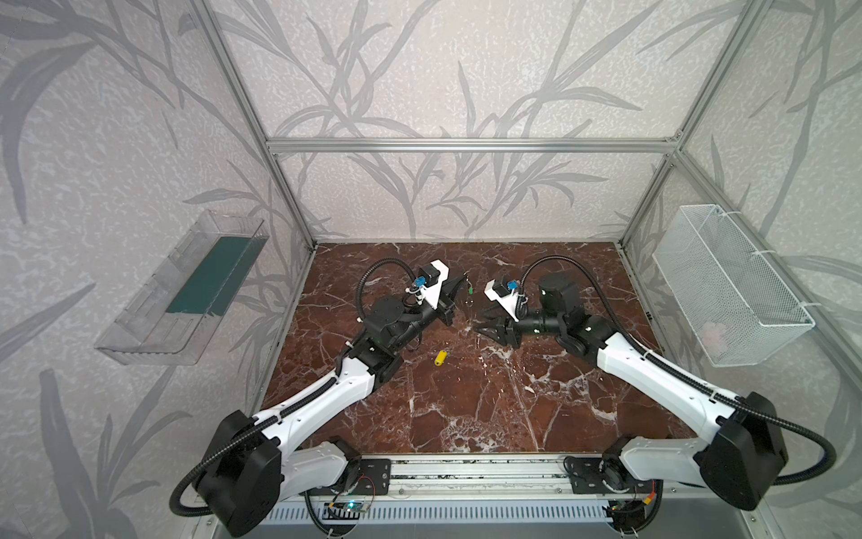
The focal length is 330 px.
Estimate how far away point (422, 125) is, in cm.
93.9
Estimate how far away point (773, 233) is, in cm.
71.1
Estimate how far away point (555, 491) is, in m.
0.750
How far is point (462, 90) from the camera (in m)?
0.872
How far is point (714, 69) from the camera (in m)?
0.819
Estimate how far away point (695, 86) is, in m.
0.865
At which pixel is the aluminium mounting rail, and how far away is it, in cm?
(439, 478), 76.9 cm
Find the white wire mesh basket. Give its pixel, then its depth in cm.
(733, 319), 78.2 cm
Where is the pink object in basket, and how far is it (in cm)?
(714, 338), 74.5 cm
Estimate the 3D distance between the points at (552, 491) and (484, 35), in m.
1.063
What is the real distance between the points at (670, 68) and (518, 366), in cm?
86.6
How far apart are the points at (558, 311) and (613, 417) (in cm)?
43.1
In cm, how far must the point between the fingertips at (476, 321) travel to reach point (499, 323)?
8.7
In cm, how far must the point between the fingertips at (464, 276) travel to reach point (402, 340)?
18.7
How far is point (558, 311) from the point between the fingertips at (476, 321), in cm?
19.3
